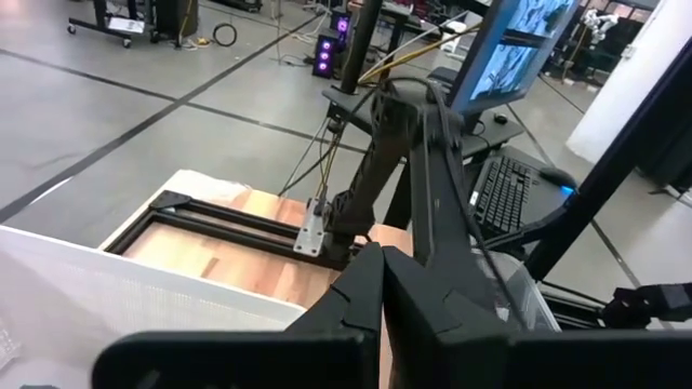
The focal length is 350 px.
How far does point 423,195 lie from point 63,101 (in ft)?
10.187

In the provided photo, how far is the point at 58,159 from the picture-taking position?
200.5 cm

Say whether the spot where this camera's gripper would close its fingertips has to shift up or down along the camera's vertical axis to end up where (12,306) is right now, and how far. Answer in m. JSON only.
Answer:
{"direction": "down", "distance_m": 0.107}

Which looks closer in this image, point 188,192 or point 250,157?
point 188,192

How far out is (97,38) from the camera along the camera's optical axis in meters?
3.534

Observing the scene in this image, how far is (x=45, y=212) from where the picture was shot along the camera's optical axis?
1683mm

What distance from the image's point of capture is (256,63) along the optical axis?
4055mm

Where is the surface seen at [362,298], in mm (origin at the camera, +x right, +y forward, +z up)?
(3, 70, -20)

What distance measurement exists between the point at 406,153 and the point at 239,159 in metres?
2.135

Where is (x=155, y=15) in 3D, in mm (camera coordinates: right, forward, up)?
(-2063, 3683, 1935)

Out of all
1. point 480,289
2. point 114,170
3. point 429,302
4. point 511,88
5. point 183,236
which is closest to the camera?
point 429,302

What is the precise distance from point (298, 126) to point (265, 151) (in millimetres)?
559

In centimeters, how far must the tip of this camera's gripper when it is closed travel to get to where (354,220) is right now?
50.4

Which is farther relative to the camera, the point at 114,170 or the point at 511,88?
the point at 114,170

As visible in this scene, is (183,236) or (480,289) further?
(183,236)

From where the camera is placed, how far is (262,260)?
66.7cm

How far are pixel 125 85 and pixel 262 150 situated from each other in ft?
4.530

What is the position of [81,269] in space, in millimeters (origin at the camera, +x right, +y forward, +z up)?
(-285, 369, -77)

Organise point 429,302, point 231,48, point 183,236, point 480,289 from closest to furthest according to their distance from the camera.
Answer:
point 429,302 → point 480,289 → point 183,236 → point 231,48

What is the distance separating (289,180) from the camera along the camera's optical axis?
2.368m

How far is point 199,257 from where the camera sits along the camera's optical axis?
2.088 feet

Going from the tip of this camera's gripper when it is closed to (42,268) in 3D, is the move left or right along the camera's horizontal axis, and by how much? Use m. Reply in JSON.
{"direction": "left", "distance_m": 0.340}

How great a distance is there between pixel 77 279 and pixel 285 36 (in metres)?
5.138

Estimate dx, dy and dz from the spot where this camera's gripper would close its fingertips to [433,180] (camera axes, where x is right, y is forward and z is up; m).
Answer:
(0.070, 0.225, 0.035)

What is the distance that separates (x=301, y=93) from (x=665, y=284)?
3.418 metres

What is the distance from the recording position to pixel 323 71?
4.096m

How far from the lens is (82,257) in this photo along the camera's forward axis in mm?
362
